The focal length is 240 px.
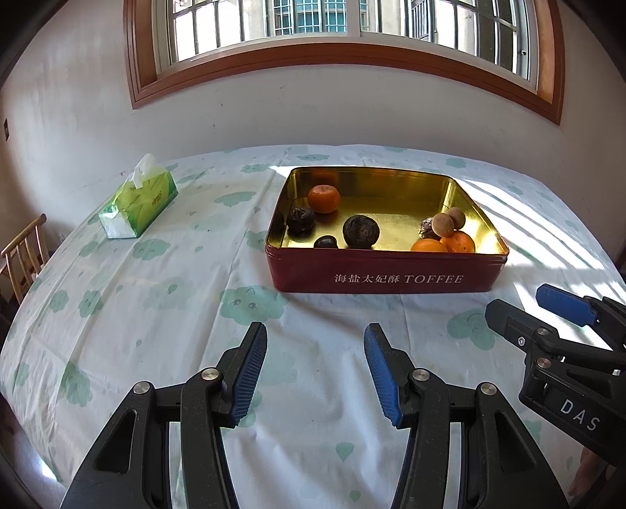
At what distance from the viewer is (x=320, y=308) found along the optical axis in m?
0.206

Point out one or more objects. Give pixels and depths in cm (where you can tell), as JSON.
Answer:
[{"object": "green tissue pack", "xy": [138, 203], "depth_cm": 29.3}, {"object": "orange", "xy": [324, 199], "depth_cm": 29.2}, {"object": "wooden chair", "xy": [24, 259]}, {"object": "red toffee tin", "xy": [385, 277], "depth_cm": 19.8}]

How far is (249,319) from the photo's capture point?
0.199 meters

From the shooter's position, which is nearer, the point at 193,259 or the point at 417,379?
the point at 417,379

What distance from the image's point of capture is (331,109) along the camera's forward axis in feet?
1.870

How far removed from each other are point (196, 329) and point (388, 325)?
168 mm

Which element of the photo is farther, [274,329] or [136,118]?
[136,118]

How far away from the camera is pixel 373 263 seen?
7.44 inches

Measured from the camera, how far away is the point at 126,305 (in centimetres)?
20.8

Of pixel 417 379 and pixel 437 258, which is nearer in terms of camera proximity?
pixel 417 379

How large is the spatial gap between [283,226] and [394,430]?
22.6cm

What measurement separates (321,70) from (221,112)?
327mm

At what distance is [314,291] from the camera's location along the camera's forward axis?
21.6cm

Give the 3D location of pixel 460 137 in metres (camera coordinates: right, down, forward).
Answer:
(0.447, -0.390, 0.560)

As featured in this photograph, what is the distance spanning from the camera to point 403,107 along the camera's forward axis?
1.758 ft

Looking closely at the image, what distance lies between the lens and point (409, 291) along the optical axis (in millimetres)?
209

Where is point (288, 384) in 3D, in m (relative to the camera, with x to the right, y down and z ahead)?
(-0.019, 0.086, 0.157)

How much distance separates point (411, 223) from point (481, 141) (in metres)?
0.584
